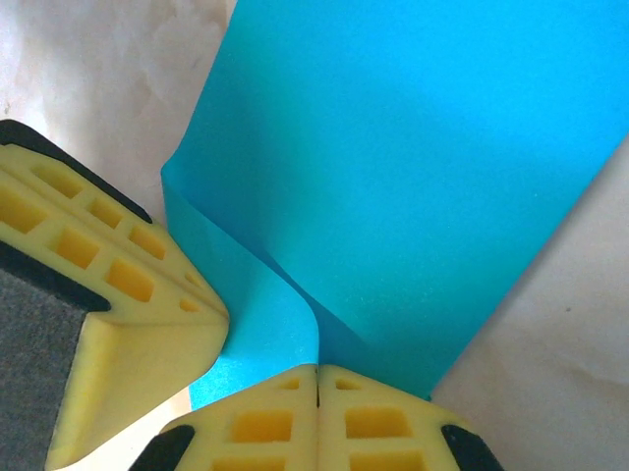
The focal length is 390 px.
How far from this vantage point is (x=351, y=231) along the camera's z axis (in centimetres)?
8.8

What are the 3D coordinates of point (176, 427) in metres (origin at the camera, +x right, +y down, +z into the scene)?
(-0.023, 0.031, 0.064)

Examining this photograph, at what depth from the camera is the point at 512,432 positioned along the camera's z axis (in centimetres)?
7.4

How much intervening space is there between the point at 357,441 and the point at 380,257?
0.038 m

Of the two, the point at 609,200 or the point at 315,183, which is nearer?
the point at 609,200

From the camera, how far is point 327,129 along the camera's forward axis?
91mm

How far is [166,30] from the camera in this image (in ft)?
0.398

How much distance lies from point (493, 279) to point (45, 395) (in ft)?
0.269

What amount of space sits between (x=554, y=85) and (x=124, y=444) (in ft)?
0.543

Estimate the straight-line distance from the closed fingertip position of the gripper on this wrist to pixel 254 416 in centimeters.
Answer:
2.5

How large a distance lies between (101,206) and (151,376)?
43 millimetres

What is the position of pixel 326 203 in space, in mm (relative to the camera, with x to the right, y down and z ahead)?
(3, -9, 92)

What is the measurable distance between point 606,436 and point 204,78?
125 millimetres

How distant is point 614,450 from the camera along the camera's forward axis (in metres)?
0.066

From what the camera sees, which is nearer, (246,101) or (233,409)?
(233,409)

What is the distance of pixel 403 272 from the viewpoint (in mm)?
82

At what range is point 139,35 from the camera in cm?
12.8

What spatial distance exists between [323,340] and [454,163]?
50 mm

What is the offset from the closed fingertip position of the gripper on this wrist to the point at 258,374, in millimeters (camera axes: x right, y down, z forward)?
(-15, 0, 9)

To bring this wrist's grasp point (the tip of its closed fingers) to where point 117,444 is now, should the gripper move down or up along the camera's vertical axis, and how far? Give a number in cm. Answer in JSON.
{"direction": "down", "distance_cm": 4.0}

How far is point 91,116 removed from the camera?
144mm

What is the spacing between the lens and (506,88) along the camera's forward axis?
0.234ft

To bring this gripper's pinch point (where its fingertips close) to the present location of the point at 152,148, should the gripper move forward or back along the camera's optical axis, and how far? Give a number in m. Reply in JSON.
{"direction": "forward", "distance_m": 0.033}

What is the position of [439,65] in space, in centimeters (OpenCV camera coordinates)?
(2.5, -3.5, 7.8)
